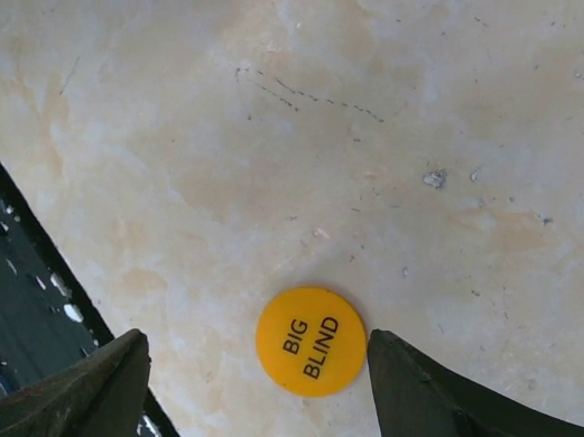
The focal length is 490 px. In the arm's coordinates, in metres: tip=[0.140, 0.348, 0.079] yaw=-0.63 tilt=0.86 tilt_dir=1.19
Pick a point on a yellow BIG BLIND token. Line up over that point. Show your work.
Yellow BIG BLIND token: pixel (311, 341)
Where the gripper would land: (302, 313)
Error right in the picture ≈ 0.003 m
Error up in the picture ≈ -0.011 m
Picture right, in the arm's axes = (cos(yaw), sin(yaw)) = (cos(-0.63), sin(-0.63)) = (0.808, -0.589)
Picture up, in the arm's axes = (-sin(yaw), cos(yaw)) = (0.589, 0.808)
Move = error right × picture right + error up × picture up = 0.003 × (0.808, -0.589) + (-0.011) × (0.589, 0.808) = (-0.004, -0.011) m
Goal = tip + move = (0.140, 0.348) + (-0.004, -0.011) = (0.136, 0.337) m
Distance to move = √((-0.004)² + (-0.011)²) = 0.012 m
Lined up to begin with (within 0.02 m)? 0.012 < 0.02, so yes
